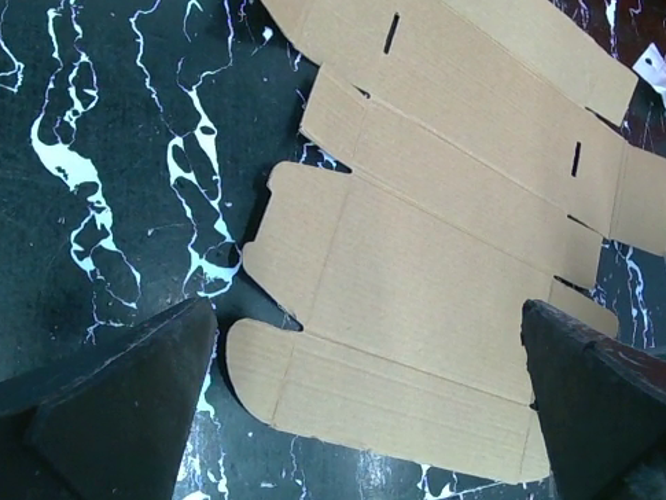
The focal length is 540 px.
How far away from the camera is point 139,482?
107mm

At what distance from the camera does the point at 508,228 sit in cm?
35.2

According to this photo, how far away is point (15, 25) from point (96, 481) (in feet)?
0.71

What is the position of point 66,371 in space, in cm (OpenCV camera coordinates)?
(-4.4, 2.0, 9.2)

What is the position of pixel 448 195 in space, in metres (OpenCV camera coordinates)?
(0.072, -0.034, 0.330)

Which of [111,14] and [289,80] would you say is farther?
[289,80]

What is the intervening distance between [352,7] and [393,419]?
0.780 ft

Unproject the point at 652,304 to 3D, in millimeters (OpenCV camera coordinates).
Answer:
(263, 45, 420)

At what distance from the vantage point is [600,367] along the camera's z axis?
0.10 m

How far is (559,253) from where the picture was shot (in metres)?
0.37

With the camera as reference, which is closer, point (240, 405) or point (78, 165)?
point (78, 165)

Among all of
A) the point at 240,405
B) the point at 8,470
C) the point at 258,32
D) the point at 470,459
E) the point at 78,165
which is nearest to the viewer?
the point at 8,470

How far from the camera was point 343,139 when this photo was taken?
298 millimetres

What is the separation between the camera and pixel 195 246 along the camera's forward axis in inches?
10.15

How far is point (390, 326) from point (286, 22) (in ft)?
0.57

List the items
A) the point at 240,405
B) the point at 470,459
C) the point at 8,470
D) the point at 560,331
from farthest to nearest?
1. the point at 470,459
2. the point at 240,405
3. the point at 560,331
4. the point at 8,470

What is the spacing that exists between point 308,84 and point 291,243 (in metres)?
0.09

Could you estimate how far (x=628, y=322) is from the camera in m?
0.40

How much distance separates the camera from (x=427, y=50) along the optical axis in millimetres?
335

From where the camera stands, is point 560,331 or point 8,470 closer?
point 8,470

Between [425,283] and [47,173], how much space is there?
20.0 cm

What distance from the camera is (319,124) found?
0.940ft

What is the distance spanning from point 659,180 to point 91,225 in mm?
442
